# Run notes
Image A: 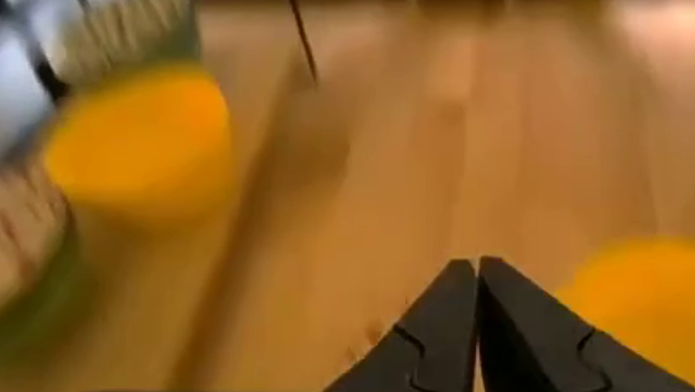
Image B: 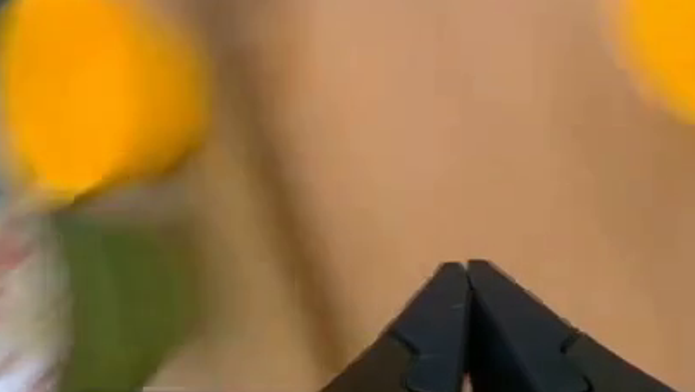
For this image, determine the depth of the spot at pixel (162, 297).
It's about 330 millimetres away.
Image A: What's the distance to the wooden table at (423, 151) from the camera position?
I'd estimate 456 millimetres.
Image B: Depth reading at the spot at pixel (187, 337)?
Close to 349 millimetres.
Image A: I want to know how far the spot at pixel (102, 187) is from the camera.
About 356 millimetres.
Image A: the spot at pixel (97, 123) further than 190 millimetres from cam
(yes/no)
yes
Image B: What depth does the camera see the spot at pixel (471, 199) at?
That's 305 millimetres.
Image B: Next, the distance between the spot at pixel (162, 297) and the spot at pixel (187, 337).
Approximately 34 millimetres.
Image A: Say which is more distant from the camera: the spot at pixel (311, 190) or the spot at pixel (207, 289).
The spot at pixel (311, 190) is further away.
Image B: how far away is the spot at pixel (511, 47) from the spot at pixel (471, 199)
Looks like 85 millimetres.
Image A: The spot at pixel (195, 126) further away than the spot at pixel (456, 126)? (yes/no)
no
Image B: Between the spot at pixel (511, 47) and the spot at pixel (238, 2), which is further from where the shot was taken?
The spot at pixel (238, 2) is more distant.
